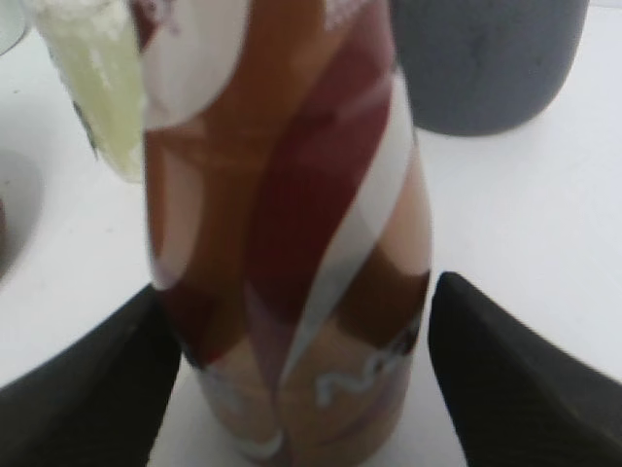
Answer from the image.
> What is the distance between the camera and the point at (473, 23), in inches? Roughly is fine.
7 in
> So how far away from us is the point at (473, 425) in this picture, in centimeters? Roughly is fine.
10 cm
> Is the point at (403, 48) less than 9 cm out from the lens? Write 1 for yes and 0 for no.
0
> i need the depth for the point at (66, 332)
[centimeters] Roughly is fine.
16 cm
